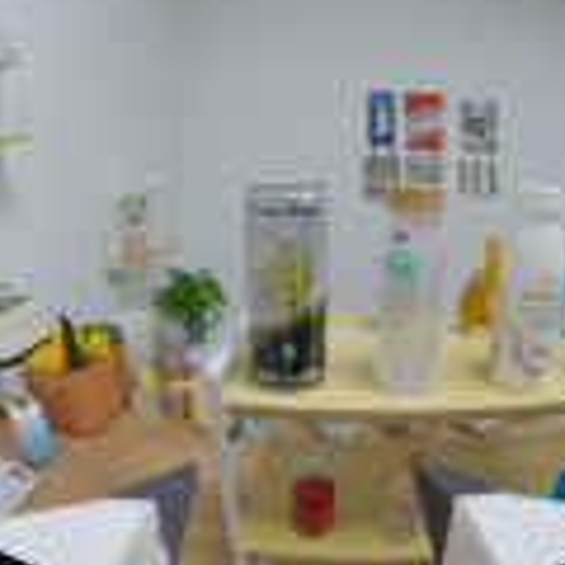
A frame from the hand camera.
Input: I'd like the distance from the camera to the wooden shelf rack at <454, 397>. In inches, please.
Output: 10.4 in.
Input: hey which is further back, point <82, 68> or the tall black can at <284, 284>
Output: Point <82, 68>.
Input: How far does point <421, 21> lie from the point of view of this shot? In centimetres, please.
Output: 170.3 cm.
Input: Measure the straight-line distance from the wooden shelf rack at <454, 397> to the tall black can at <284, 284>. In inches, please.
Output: 5.7 in.
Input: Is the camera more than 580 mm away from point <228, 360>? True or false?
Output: False.
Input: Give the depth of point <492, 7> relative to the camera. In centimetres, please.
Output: 160.0 cm.
